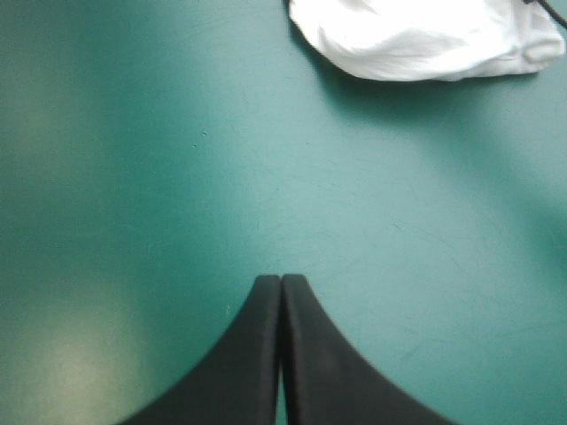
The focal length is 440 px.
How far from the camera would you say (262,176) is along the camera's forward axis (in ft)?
1.198

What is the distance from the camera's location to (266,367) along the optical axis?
0.247ft

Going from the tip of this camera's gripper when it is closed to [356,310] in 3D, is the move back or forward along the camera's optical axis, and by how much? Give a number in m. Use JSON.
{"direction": "forward", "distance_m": 0.219}

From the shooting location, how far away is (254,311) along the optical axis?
94 millimetres

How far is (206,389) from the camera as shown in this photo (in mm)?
68

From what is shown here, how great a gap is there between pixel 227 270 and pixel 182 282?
35mm

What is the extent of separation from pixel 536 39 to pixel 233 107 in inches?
10.85

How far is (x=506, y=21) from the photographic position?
395 millimetres

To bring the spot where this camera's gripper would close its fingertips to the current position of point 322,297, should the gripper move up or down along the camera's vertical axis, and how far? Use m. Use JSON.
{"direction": "down", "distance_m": 0.051}

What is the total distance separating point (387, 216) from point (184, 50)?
22.9 centimetres

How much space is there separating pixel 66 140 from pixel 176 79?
10.6 cm

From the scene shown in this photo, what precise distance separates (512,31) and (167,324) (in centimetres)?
38.6

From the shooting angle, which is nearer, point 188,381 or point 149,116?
point 188,381

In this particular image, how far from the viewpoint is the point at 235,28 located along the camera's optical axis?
0.399 metres

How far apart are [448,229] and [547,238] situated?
7.9 centimetres

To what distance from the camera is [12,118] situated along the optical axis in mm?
373

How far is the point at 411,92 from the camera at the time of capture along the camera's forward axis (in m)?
0.386

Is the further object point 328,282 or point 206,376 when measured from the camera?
point 328,282

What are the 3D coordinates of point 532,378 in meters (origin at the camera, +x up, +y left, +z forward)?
(-0.140, -0.188, 0.329)

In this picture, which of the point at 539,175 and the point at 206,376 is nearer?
the point at 206,376

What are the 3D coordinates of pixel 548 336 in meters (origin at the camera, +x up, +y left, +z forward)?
(-0.111, -0.204, 0.336)

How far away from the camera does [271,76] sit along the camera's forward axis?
0.388m

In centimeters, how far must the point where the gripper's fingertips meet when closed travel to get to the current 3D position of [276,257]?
22.9

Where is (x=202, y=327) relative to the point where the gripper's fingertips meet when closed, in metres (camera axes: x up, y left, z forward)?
(-0.072, 0.060, 0.214)

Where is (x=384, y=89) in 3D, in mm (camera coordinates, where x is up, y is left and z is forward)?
(89, -92, 386)
